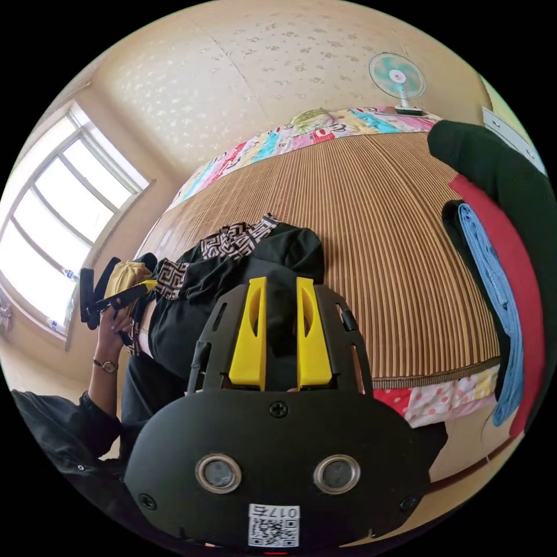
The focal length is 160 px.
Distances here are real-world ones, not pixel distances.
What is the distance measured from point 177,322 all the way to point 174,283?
0.387ft

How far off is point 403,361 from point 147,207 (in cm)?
224.2

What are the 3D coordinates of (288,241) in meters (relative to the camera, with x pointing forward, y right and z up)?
(0.293, 0.017, 0.078)

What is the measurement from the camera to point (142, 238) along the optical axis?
1343 millimetres

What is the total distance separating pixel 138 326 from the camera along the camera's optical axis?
0.437 meters

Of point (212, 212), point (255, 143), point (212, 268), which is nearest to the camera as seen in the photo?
point (212, 268)

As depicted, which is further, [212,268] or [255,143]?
[255,143]

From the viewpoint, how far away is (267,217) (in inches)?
15.58

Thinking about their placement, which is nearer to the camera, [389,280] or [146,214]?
[389,280]

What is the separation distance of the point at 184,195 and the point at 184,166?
0.853 meters

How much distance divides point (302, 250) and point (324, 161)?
425 mm

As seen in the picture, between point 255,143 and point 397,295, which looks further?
point 255,143

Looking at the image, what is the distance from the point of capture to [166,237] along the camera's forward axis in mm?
754

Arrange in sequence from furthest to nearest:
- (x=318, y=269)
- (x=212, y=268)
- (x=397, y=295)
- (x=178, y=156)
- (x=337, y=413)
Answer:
(x=178, y=156) → (x=212, y=268) → (x=318, y=269) → (x=397, y=295) → (x=337, y=413)

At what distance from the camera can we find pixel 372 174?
337mm

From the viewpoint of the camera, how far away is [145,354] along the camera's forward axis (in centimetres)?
44.1

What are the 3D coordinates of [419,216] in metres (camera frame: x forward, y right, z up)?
(0.235, 0.280, 0.134)

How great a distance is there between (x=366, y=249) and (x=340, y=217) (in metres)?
0.102

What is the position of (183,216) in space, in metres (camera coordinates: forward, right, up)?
(0.780, -0.538, 0.381)

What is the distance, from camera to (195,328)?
306mm

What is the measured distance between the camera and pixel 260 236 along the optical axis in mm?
360

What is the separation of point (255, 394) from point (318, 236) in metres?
0.307

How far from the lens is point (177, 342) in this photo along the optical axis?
0.314m
